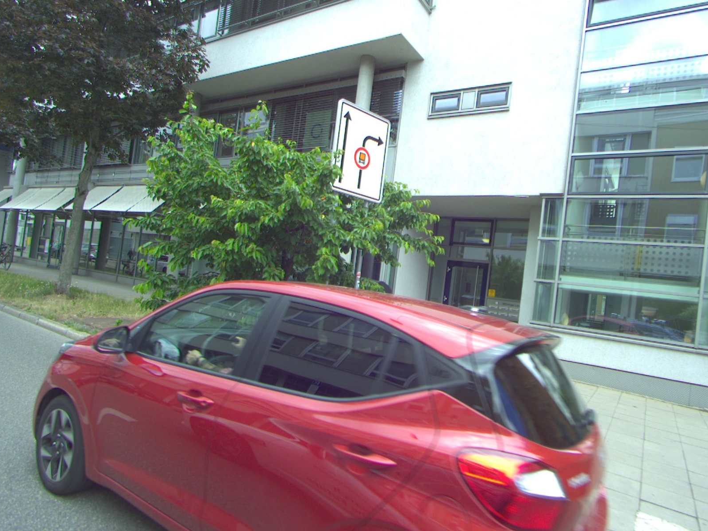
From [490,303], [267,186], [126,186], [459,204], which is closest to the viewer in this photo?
[267,186]

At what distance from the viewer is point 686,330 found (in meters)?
9.65

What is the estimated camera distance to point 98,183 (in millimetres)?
20609

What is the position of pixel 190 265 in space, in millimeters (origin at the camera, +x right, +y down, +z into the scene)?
(-2359, 2, 6474)

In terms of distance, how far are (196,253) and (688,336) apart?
9356mm

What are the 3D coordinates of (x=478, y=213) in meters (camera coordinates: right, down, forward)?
(3.57, -1.42, 12.39)

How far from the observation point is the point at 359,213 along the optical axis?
7.57 m

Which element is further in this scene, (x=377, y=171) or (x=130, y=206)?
(x=130, y=206)

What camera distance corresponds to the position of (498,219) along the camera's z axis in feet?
40.9

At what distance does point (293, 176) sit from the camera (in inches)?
204

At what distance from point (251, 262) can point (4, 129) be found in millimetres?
13976

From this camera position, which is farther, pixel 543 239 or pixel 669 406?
pixel 543 239

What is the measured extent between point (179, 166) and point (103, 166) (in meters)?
16.3

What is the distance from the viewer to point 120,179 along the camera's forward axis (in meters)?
19.6

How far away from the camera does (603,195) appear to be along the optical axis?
28.3ft

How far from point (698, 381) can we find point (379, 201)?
21.6 ft

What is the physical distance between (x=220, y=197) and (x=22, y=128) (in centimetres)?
1280

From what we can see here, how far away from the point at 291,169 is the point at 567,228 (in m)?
6.94

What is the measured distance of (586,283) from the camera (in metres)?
8.93

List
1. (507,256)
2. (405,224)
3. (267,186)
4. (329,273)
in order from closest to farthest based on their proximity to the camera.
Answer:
(329,273) < (267,186) < (405,224) < (507,256)

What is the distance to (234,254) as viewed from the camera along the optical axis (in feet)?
18.3

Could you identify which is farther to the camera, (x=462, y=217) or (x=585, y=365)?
(x=462, y=217)

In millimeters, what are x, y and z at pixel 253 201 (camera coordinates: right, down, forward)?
(-1334, -819, 5946)
